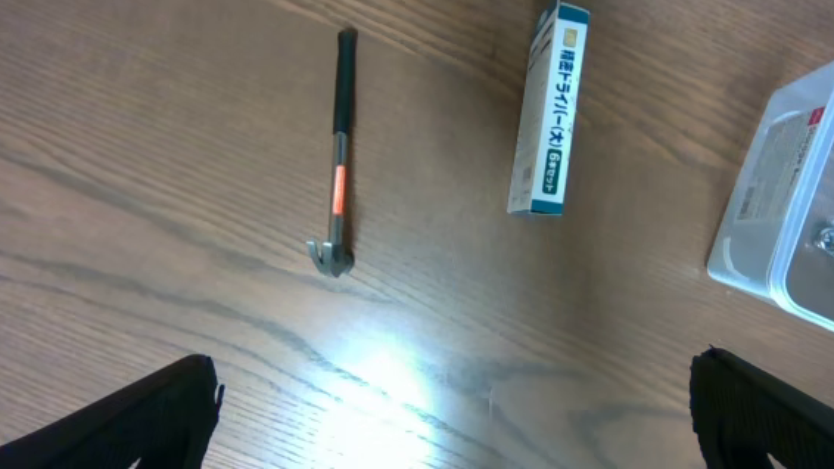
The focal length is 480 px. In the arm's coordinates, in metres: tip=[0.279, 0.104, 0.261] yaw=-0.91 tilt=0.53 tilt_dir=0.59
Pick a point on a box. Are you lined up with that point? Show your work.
Box: at (556, 56)
Where the gripper would land: (438, 275)
Error right in the picture ≈ 0.071 m
Error up in the picture ≈ 0.141 m
Picture right, in the arm's axes = (cos(yaw), sin(yaw)) = (cos(-0.91), sin(-0.91)) = (0.614, -0.790)
Picture up, in the arm's axes = (-sin(yaw), cos(yaw)) = (0.790, 0.614)
Move = error right × picture right + error up × picture up = 0.071 × (0.614, -0.790) + 0.141 × (0.790, 0.614) = (0.155, 0.030) m
Target = tip + move = (0.279, 0.104) + (0.155, 0.030) = (0.434, 0.134) m
Length of the move = √(0.155² + 0.030²) = 0.158 m
Lined up (within 0.02 m)? 0.158 ≥ 0.02, so no
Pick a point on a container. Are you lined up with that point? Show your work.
Container: at (814, 182)
Where the gripper would land: (438, 275)
Error right in the picture ≈ 0.223 m
Error up in the picture ≈ 0.064 m
Picture right, in the arm's axes = (cos(yaw), sin(yaw)) = (cos(-0.91), sin(-0.91)) = (0.614, -0.790)
Picture up, in the arm's axes = (-sin(yaw), cos(yaw)) = (0.790, 0.614)
Move = error right × picture right + error up × picture up = 0.223 × (0.614, -0.790) + 0.064 × (0.790, 0.614) = (0.187, -0.137) m
Target = tip + move = (0.279, 0.104) + (0.187, -0.137) = (0.466, -0.033) m
Length of the move = √(0.187² + (-0.137)²) = 0.232 m
Lined up (within 0.02 m)? 0.232 ≥ 0.02, so no
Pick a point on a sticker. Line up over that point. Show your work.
Sticker: at (792, 134)
Where the gripper would land: (438, 275)
Error right in the picture ≈ 0.242 m
Error up in the picture ≈ 0.102 m
Picture right, in the arm's axes = (cos(yaw), sin(yaw)) = (cos(-0.91), sin(-0.91)) = (0.614, -0.790)
Picture up, in the arm's axes = (-sin(yaw), cos(yaw)) = (0.790, 0.614)
Move = error right × picture right + error up × picture up = 0.242 × (0.614, -0.790) + 0.102 × (0.790, 0.614) = (0.229, -0.129) m
Target = tip + move = (0.279, 0.104) + (0.229, -0.129) = (0.508, -0.025) m
Length of the move = √(0.229² + (-0.129)²) = 0.263 m
Already lined up (within 0.02 m)? 0.263 ≥ 0.02, so no
